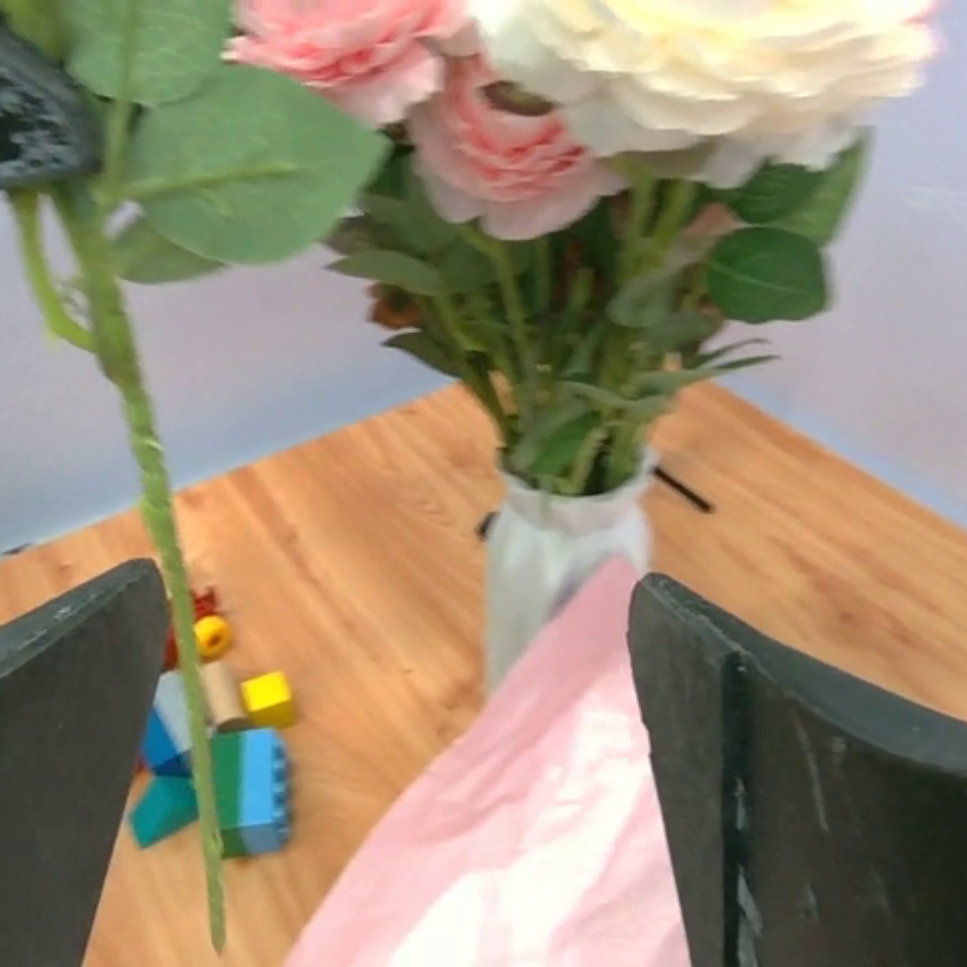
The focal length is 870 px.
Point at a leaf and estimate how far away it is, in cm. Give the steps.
Location: (256, 160)
Endpoints: (158, 110), (332, 224)
Size in pixels = √((332 - 158)² + (224 - 110)²) = 208 px
Physical size ≈ 3.3 cm
Depth = focal length · physical size / size in pixels = 870 · 3.3 / 208 = 13.8 cm
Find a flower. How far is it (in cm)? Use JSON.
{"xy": [510, 176], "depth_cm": 22.7}
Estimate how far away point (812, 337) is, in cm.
75.8
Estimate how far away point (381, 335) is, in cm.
86.6
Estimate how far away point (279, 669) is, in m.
0.60
